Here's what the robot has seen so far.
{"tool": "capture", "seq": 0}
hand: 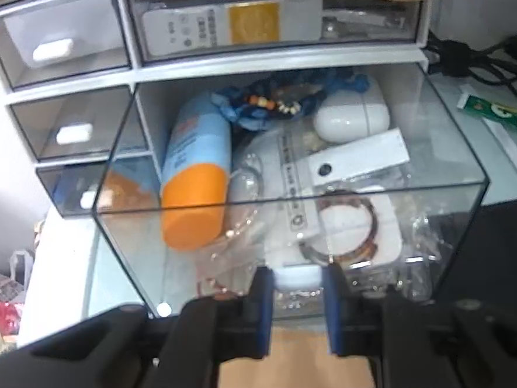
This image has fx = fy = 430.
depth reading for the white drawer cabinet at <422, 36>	8.0 in
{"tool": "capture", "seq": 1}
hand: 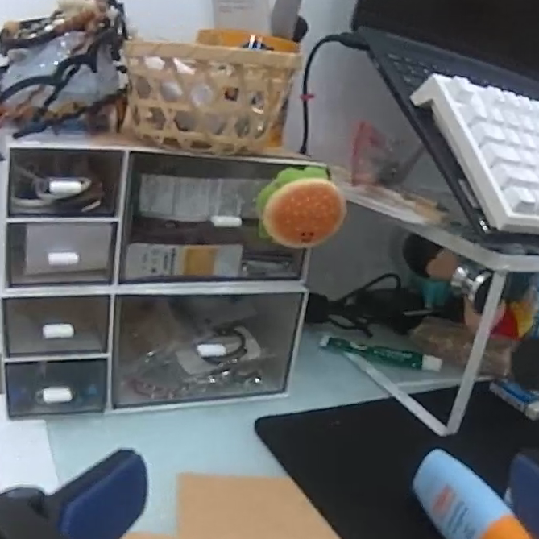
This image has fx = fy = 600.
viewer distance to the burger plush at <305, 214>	15.2 in
